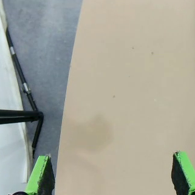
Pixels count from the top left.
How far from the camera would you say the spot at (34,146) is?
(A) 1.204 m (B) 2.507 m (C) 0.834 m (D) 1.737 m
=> (A) 1.204 m
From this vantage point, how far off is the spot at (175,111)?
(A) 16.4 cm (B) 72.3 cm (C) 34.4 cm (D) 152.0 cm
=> (C) 34.4 cm
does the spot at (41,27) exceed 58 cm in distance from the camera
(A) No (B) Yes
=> (B) Yes
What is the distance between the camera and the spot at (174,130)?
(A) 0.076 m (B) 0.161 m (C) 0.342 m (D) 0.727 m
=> (C) 0.342 m
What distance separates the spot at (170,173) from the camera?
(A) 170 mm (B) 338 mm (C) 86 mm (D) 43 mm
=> (B) 338 mm
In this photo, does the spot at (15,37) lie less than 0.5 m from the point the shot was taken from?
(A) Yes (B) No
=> (B) No
